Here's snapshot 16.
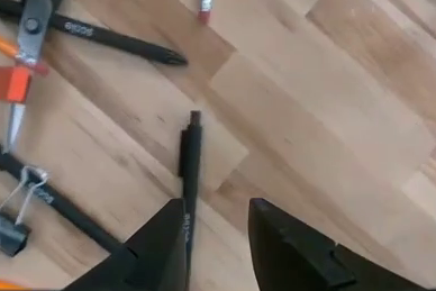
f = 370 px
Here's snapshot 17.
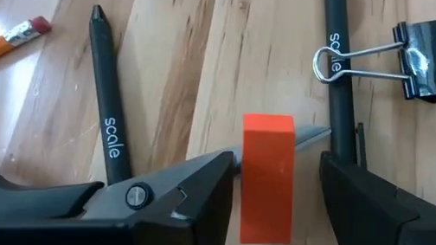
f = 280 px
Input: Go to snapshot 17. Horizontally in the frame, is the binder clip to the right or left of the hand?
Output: Right
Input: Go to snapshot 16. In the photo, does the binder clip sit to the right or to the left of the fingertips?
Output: Left
